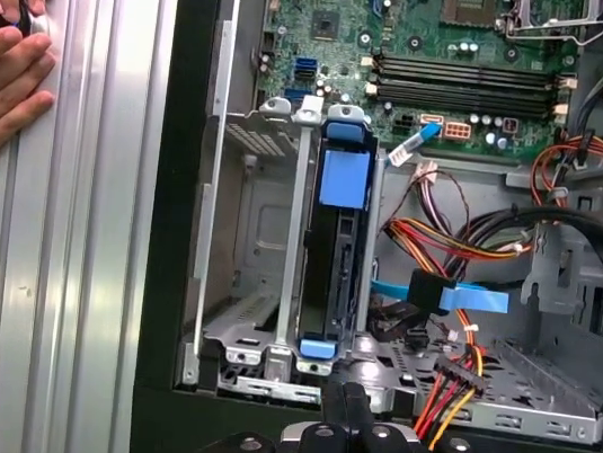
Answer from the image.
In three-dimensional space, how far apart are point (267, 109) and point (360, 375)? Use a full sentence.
A string stretched from point (267, 109) to point (360, 375) would measure 139mm.
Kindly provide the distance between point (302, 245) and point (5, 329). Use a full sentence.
The vector from point (302, 245) to point (5, 329) has a length of 328mm.
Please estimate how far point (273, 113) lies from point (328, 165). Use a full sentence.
The Euclidean distance from point (273, 113) to point (328, 165) measures 37mm.
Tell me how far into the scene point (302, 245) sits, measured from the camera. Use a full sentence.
Point (302, 245) is at a depth of 224mm.
